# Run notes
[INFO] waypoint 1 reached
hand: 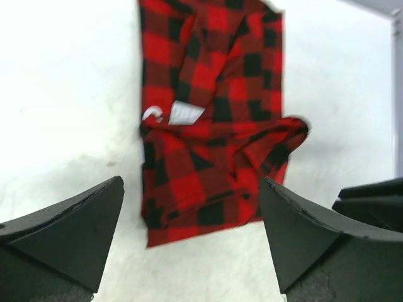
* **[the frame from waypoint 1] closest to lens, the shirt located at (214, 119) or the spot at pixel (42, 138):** the spot at pixel (42, 138)
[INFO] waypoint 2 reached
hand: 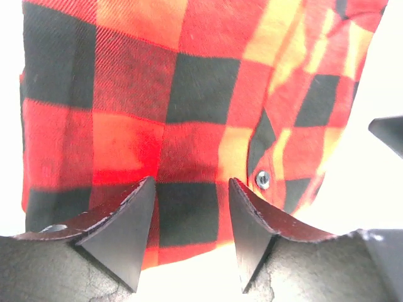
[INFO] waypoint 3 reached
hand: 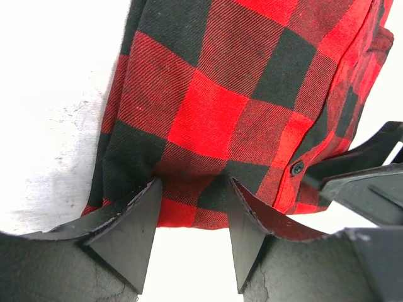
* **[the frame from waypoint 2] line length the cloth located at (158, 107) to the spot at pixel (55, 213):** 81 mm
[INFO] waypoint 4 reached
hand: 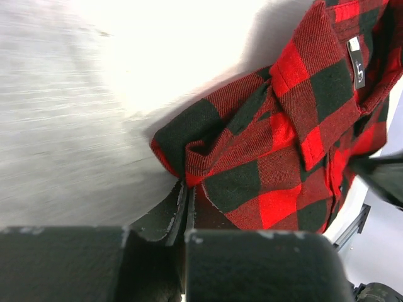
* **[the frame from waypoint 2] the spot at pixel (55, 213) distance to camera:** 132 mm
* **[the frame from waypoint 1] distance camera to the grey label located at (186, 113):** 374 mm
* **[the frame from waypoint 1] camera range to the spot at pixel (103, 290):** 338 mm
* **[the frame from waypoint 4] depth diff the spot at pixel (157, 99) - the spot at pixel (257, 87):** -27 mm
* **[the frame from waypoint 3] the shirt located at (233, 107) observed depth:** 153 mm
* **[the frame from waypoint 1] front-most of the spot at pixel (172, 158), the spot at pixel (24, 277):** the spot at pixel (24, 277)
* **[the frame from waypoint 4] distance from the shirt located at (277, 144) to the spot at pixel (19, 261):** 156 mm
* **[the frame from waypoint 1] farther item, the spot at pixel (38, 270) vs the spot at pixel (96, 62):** the spot at pixel (96, 62)
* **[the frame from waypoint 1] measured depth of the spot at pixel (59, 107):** 313 mm
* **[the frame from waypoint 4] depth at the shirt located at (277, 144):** 166 mm
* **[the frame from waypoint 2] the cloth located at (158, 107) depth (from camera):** 146 mm
